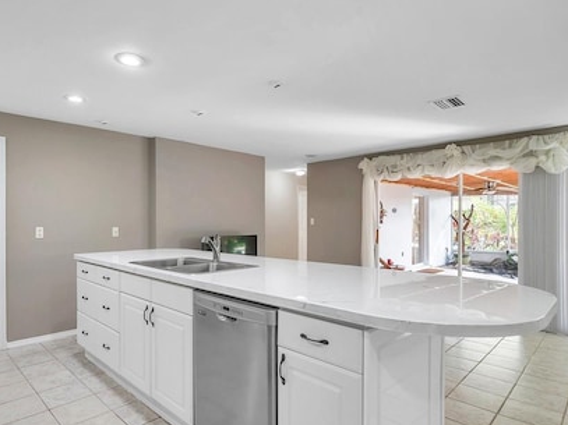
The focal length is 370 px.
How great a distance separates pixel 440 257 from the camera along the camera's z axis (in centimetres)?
1058

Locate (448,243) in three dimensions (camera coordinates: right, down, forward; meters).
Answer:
(4.49, 0.86, 10.82)

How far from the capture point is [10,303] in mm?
3357

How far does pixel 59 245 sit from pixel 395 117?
381cm

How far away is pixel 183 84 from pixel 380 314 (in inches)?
92.2

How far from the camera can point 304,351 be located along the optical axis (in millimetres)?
1490

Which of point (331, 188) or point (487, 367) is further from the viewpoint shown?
point (331, 188)

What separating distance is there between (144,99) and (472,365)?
12.2ft

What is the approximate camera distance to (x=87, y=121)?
3822 millimetres

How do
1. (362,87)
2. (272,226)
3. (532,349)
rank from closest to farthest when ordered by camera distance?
1. (362,87)
2. (532,349)
3. (272,226)

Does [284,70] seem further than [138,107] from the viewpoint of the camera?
No

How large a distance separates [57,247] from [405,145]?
15.2 feet

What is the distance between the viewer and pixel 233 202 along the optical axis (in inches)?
225

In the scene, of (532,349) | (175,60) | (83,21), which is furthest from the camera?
(532,349)

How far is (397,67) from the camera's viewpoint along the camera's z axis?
105 inches

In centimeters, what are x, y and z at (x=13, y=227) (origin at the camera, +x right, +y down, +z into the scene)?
(-271, 15, 340)

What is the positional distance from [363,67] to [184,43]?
124cm

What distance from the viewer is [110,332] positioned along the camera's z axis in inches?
104

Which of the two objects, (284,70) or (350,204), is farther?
(350,204)

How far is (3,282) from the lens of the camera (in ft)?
10.8

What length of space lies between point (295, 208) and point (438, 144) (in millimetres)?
4275

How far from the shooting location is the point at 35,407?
7.52ft

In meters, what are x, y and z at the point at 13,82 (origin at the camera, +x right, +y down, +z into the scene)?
(-2.10, -1.01, 2.65)
